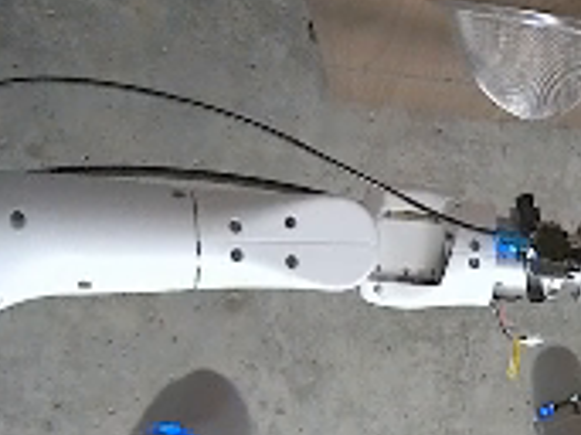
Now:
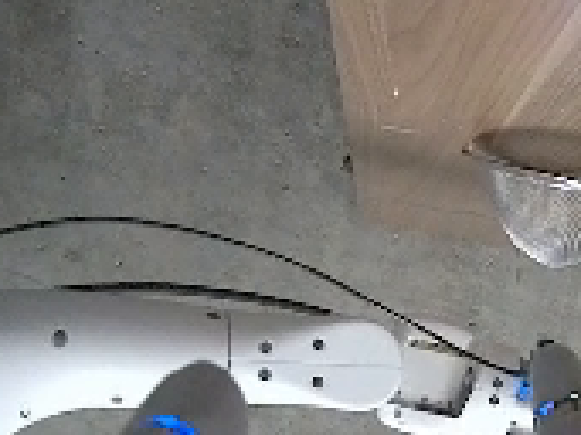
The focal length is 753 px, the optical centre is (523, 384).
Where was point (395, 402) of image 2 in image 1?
[375, 278]
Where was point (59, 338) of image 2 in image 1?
[17, 219]
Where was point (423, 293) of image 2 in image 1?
[404, 175]
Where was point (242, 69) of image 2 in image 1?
out of view
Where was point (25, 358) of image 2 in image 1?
out of view
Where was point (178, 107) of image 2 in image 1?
out of view
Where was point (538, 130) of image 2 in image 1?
out of view
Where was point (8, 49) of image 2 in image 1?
out of view
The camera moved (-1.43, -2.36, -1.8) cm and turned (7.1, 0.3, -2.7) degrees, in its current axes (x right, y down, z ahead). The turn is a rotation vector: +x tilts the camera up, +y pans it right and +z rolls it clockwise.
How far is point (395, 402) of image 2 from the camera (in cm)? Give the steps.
Match in image 1: (375, 278)
Lens distortion: small, but non-square pixels can throw off triangulation
Depth by eye ≈ 56.0 cm
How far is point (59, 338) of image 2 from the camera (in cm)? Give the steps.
Match in image 1: (17, 219)
Lens distortion: small, but non-square pixels can throw off triangulation
Depth by eye ≈ 46.5 cm
